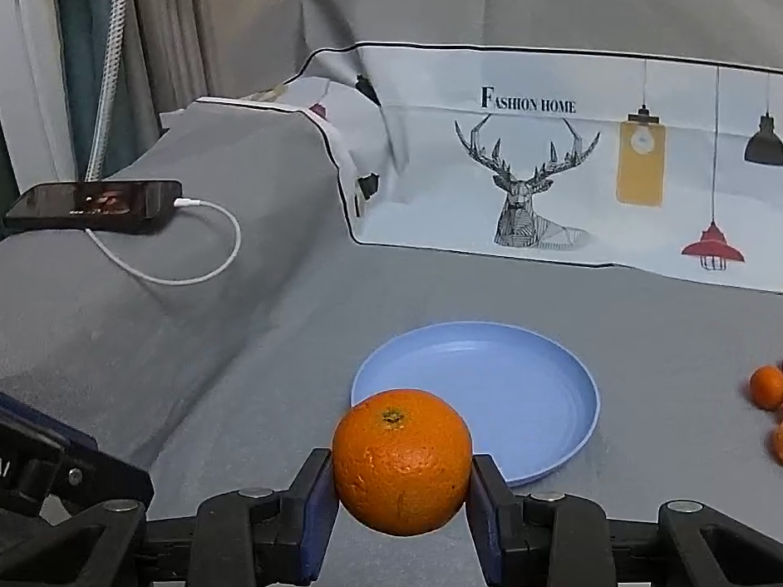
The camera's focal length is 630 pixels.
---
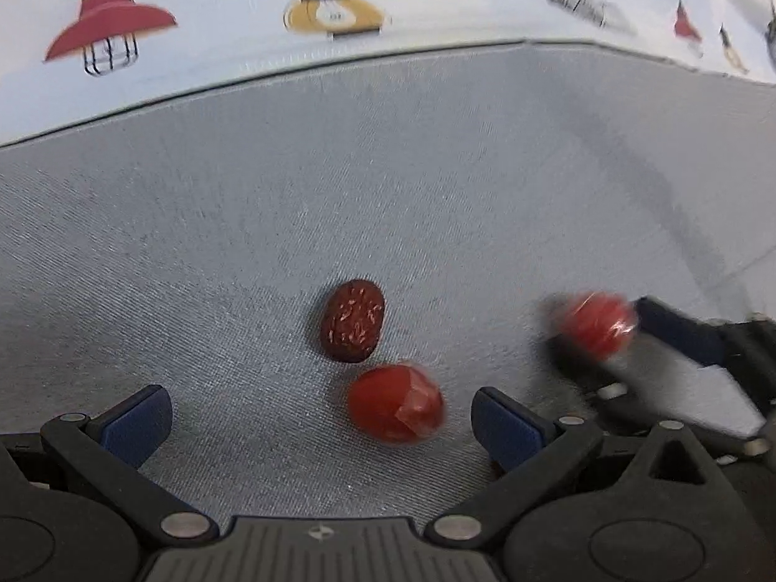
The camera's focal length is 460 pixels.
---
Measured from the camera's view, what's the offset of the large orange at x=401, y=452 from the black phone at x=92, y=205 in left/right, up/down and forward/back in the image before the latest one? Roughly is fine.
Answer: Right by 275 mm, then down by 131 mm, then back by 368 mm
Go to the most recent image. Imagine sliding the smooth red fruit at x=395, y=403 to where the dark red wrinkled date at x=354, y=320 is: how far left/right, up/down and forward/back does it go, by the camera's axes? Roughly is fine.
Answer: Left by 13 mm, then up by 26 mm, then forward by 19 mm
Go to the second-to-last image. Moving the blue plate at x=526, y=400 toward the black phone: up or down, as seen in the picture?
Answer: Up
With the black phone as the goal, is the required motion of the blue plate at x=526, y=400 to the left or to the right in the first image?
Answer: Left
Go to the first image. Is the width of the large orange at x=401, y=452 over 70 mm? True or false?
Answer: False
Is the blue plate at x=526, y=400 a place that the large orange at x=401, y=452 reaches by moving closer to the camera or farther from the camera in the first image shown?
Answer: Farther
